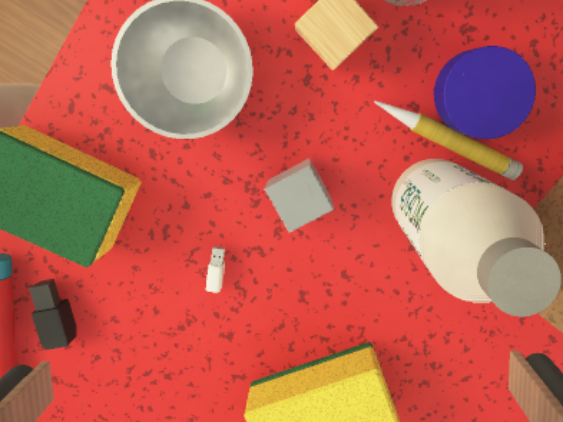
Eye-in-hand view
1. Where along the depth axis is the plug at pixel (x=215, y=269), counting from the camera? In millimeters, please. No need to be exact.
341
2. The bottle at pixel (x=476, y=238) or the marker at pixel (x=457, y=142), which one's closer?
bottle
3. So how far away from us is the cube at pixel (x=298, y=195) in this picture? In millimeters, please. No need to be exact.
304
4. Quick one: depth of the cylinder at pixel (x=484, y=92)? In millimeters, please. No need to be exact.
287
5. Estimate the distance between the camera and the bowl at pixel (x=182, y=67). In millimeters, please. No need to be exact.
316
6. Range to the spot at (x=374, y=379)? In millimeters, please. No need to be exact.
328
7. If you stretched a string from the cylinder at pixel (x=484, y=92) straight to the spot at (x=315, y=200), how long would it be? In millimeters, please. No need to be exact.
126
